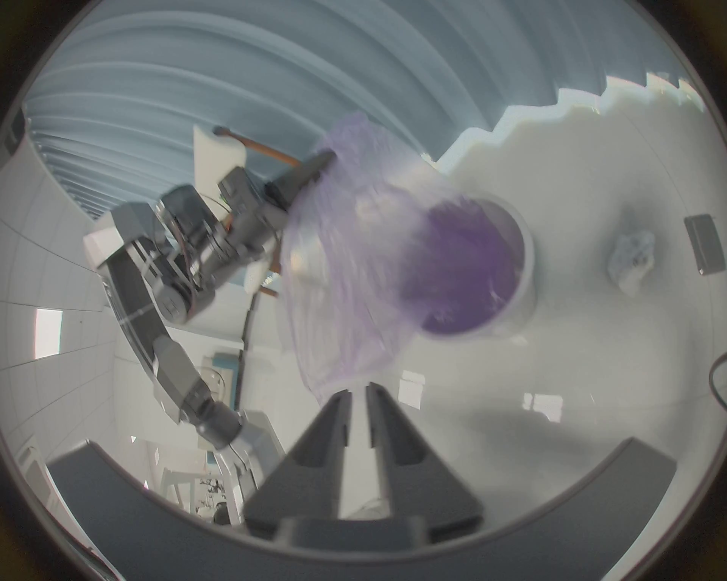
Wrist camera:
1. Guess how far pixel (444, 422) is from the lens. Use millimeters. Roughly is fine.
401 millimetres.
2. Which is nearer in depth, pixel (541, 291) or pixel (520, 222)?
Pixel (520, 222).
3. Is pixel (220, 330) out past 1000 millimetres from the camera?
Yes.
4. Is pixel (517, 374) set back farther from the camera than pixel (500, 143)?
No.
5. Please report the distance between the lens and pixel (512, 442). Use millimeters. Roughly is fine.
270 millimetres.
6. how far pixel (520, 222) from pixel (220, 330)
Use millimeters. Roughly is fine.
4200 millimetres.
